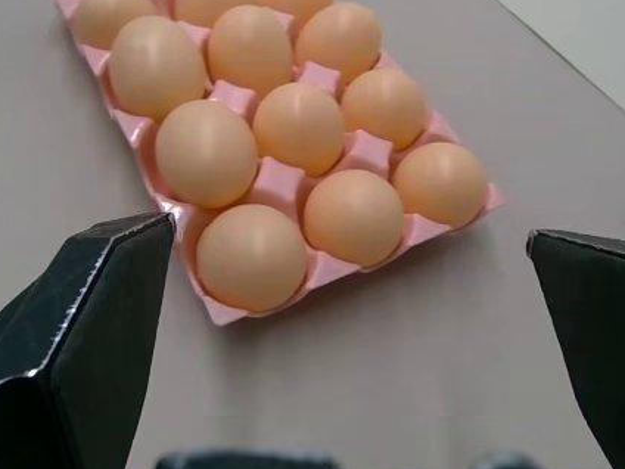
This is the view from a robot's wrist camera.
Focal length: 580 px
Operator: does the point at (89,22) exceed 60 cm in distance from the camera
Return a boolean.
Robot: False
Operator: how far between the point at (319,258) and the point at (89,22)
Robot: About 15.4 cm.
Operator: Tell me which of the point at (319,258) and the point at (100,443) sits nearer to the lens.
Robot: The point at (100,443).
